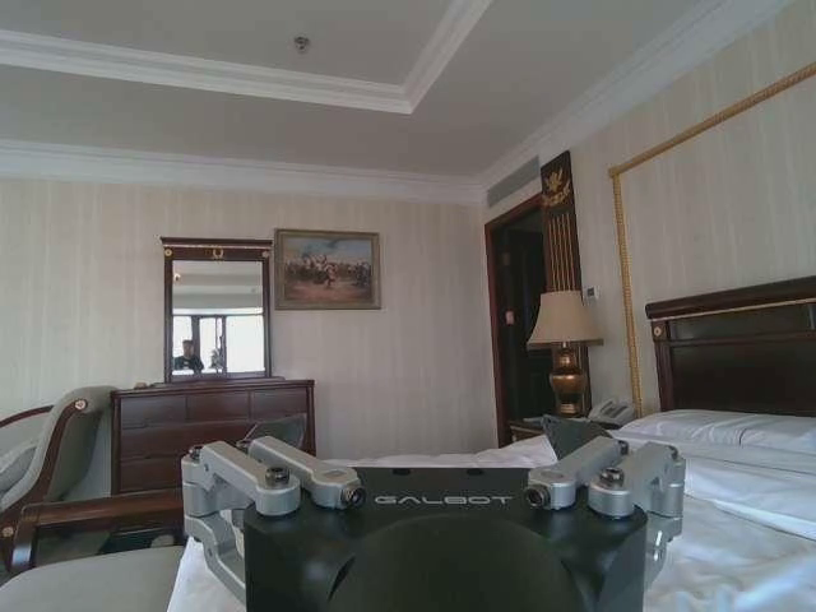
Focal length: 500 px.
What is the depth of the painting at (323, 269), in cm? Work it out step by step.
Physical size ≈ 77.6 cm
Edge pixels: (276, 269), (379, 269)
Apparent size = 379 - 276 = 103 px
Distance from the camera = focal length · physical size / apparent size = 500 · 77.6 / 103 = 376.7 cm
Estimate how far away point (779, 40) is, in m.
1.96
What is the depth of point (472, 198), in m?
4.21
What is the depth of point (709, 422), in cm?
187.3
